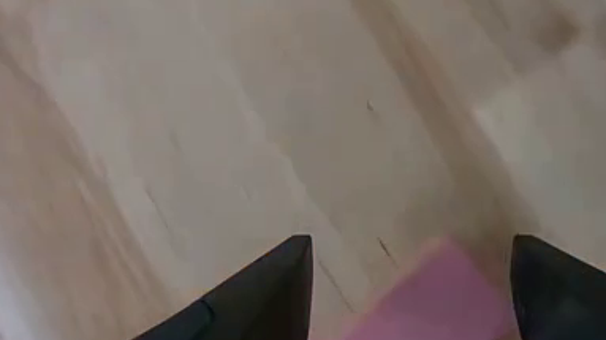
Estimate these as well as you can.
### Let me know the depth of the surface at (592, 26). A rough figure will do.
About 119 mm

### In three-dimensional space, how far apart are the surface at (238, 86) and the surface at (306, 124)? A rough figure will do.
About 20 mm

### is the camera less than 300 mm away from the surface at (19, 323)
Return a boolean.
True

### Say the depth of the surface at (166, 279). A rough figure will do.
About 134 mm

### Estimate the distance from the camera to the surface at (306, 124). A rough figure will do.
About 130 mm

### What depth does the camera see the surface at (238, 86) at? A rough figure will do.
About 134 mm

### i need the depth for the surface at (527, 182)
A rough figure will do.
About 119 mm

### Distance, the surface at (166, 279) to the surface at (19, 323)? A rough figure will do.
About 40 mm

